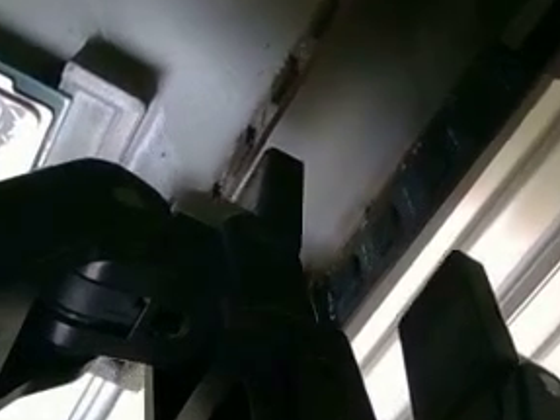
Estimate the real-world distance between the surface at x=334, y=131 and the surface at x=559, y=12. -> It comes to 5.2 centimetres.
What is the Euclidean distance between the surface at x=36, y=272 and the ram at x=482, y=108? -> Around 9.6 centimetres, point to point.
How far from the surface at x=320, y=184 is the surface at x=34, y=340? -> Straight line: 9.1 centimetres.
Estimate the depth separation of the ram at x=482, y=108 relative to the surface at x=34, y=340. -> By about 5.7 centimetres.
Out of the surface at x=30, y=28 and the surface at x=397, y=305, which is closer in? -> The surface at x=30, y=28 is closer to the camera.
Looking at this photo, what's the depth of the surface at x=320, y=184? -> About 17.5 centimetres from the camera.
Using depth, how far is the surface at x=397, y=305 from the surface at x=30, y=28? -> Roughly 10.8 centimetres in a straight line.
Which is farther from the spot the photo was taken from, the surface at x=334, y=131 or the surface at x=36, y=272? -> The surface at x=334, y=131 is the farther one.
